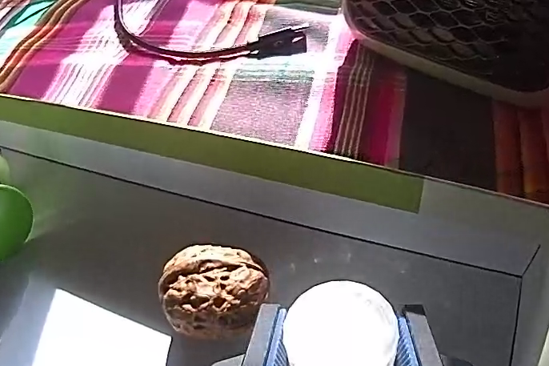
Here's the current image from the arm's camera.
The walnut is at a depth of 12.3 cm.
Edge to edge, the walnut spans 2.9 cm.
